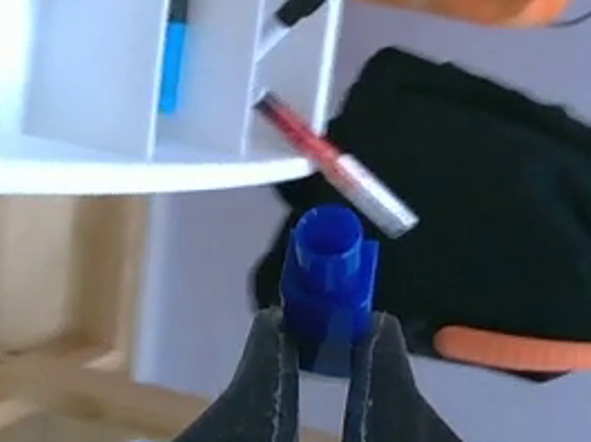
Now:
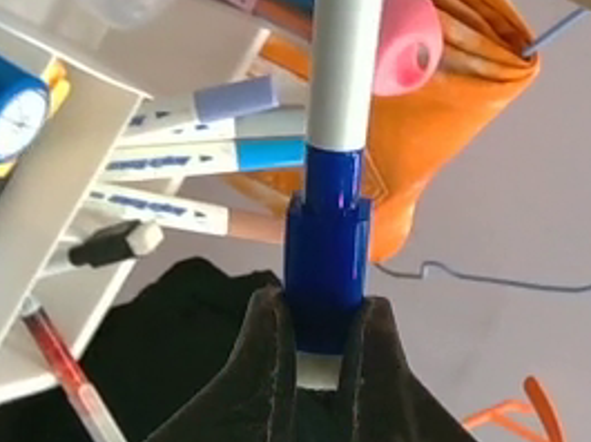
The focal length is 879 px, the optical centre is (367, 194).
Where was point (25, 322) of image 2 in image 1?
[260, 109]
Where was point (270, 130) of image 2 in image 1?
out of view
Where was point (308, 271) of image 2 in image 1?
moved
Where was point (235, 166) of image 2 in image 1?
out of view
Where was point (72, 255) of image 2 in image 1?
[281, 15]
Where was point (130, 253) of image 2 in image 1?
out of view
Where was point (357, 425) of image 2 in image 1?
on the gripper
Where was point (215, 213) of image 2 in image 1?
out of view
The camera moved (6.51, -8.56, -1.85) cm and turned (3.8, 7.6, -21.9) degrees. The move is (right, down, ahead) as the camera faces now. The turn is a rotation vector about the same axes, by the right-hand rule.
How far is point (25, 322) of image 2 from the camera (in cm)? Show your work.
In image 1: (260, 109)
Lens distortion: small
Without the rotation = (260, 109) rotated by (-3.8, -7.6, 21.9) degrees = (172, 108)
Disparity in y = 108 − 322 = -214 px
Pixels from centre = 108 − 194 = -86 px
Depth = (focal length × move down − pixels from centre × move ahead) / disparity = (879 × (-8.56) − (-86) × (-1.85)) / (-214) = (-7524.24 − 159.1) / (-214) = -7683.34 / (-214) = 35.9 cm
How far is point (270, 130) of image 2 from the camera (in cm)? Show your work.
In image 1: out of view, so can't triangulate
Estimated depth ≈ 36.3 cm
